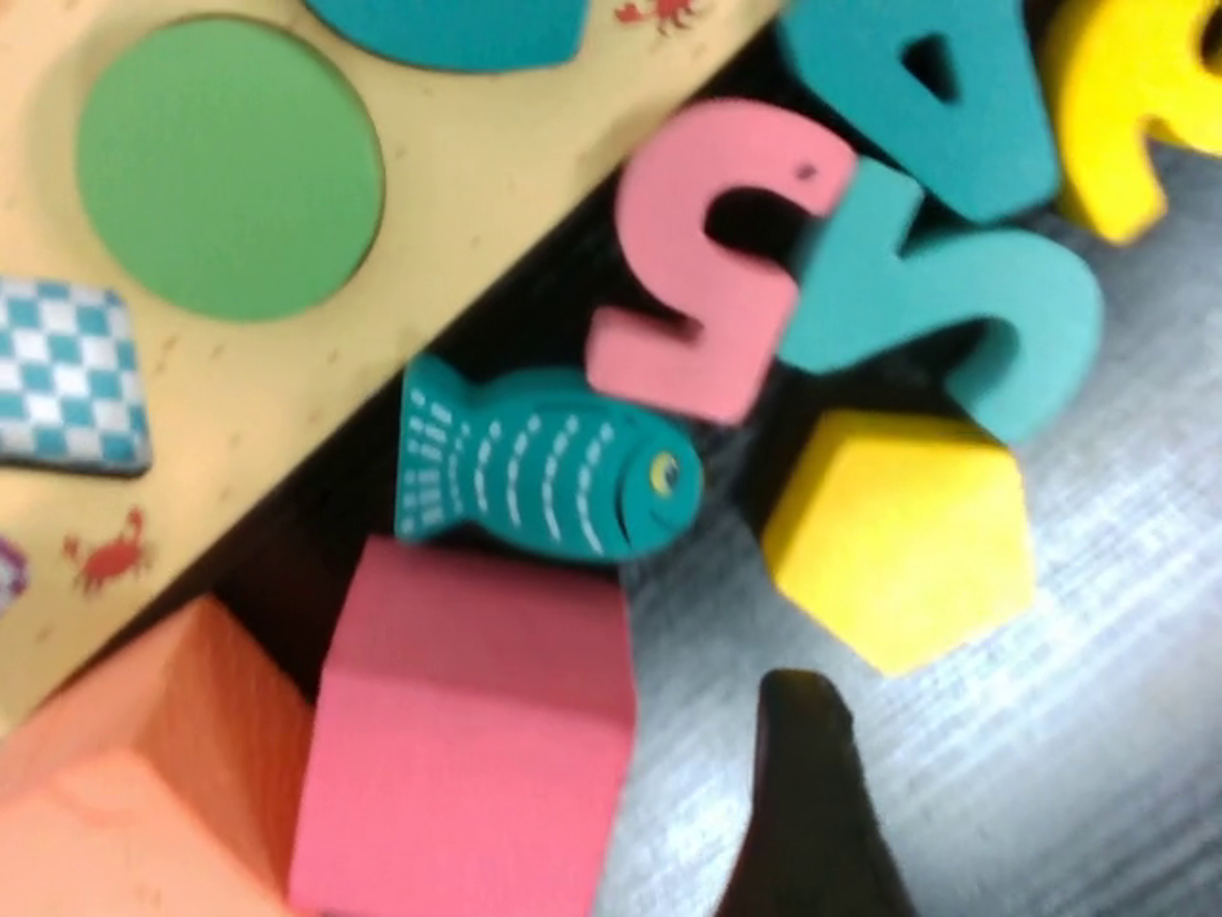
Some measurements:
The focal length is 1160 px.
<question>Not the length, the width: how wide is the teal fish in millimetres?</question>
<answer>24 millimeters</answer>
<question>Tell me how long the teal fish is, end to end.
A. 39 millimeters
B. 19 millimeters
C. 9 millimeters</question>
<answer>A.</answer>
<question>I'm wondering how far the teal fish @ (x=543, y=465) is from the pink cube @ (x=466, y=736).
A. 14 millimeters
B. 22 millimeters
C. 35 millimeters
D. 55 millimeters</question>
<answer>C.</answer>
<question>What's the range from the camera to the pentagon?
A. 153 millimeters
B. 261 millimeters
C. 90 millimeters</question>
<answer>A.</answer>
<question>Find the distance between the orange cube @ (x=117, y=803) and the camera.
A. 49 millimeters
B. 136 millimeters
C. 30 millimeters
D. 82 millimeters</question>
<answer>B.</answer>
